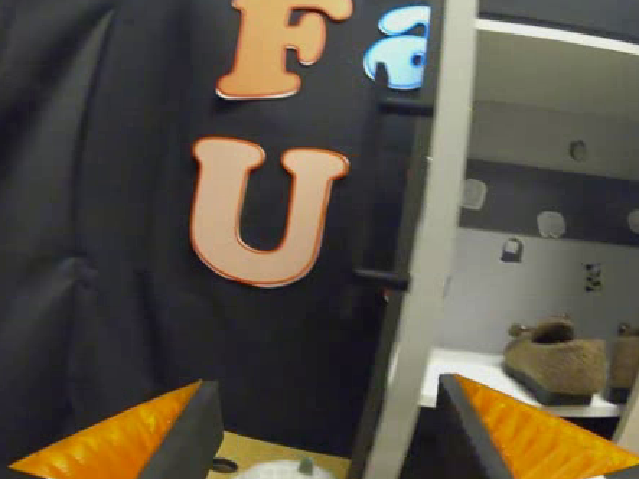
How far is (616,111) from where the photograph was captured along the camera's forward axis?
617 mm

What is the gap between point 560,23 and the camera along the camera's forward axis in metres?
0.542

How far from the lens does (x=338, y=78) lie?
0.923 metres

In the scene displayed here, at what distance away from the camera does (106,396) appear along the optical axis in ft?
3.117

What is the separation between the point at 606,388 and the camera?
480mm

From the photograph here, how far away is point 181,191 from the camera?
98.3 centimetres

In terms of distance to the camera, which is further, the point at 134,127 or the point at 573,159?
the point at 134,127

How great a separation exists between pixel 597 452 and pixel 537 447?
17 millimetres

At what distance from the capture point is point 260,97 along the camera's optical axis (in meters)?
0.945

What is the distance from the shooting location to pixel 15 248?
0.758 meters

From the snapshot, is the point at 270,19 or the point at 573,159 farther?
the point at 270,19

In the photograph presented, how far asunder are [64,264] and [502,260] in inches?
33.62

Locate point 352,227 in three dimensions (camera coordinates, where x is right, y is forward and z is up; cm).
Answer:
(6.6, 91.2, 2.7)

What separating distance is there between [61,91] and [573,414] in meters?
1.083

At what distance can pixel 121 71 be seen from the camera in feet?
3.090

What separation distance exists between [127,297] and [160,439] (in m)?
0.964

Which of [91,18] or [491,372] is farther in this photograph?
[91,18]

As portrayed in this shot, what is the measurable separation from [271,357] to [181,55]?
0.819m

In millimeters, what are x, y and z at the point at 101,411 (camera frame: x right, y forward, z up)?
(-506, 942, -481)

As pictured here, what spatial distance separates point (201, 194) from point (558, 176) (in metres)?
0.704

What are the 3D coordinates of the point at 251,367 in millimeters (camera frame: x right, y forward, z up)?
(-147, 977, -322)
